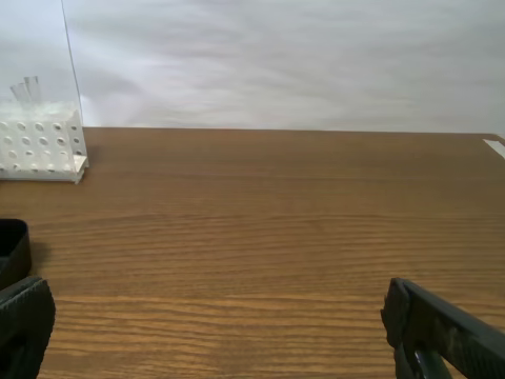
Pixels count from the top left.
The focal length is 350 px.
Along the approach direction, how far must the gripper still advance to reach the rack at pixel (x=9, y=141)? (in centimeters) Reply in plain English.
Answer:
The rack at pixel (x=9, y=141) is 33.5 centimetres ahead.
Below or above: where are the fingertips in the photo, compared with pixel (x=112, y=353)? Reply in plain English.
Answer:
In the photo, the fingertips are above pixel (x=112, y=353).
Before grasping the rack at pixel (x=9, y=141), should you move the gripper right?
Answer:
No
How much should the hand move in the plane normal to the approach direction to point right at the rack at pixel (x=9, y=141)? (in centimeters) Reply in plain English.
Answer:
You'd move 26.9 centimetres to the left and 7.5 centimetres down.
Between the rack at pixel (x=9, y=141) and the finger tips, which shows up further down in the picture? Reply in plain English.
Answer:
The finger tips are further down in the picture.
